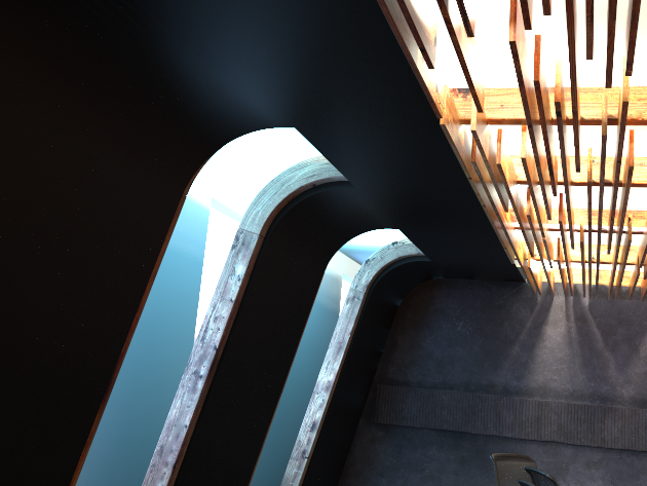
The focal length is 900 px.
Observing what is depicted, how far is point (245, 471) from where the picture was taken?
7754 mm

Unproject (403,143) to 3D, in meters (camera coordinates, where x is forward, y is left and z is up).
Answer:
(5.21, -0.46, 0.58)

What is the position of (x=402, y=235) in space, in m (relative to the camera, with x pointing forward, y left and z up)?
(11.31, -0.98, 0.10)

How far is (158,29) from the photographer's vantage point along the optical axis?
12.4 feet

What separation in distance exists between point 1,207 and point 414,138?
2.32 metres

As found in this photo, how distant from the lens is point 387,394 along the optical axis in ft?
36.2

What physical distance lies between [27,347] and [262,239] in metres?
2.55

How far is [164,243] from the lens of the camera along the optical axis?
5251 millimetres

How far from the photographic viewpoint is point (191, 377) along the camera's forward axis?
6.47m

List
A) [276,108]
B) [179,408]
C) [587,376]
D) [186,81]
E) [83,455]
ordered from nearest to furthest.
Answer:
[186,81] < [276,108] < [83,455] < [179,408] < [587,376]

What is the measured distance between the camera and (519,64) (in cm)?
349

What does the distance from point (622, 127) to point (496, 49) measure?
1100 mm

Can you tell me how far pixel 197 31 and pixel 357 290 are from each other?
20.1ft

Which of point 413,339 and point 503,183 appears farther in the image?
point 413,339

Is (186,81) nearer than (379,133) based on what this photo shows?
Yes

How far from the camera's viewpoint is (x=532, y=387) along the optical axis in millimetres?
10616

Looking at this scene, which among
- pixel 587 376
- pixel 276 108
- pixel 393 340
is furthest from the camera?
pixel 393 340

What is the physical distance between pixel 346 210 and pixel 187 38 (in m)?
3.46

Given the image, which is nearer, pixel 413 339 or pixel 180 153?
pixel 180 153

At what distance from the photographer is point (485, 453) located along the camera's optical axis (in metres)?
10.6

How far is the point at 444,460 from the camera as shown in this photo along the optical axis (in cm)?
1074

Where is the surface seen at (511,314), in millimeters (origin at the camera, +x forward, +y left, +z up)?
(10812, -2224, -836)

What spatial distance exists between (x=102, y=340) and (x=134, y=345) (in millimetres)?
2416
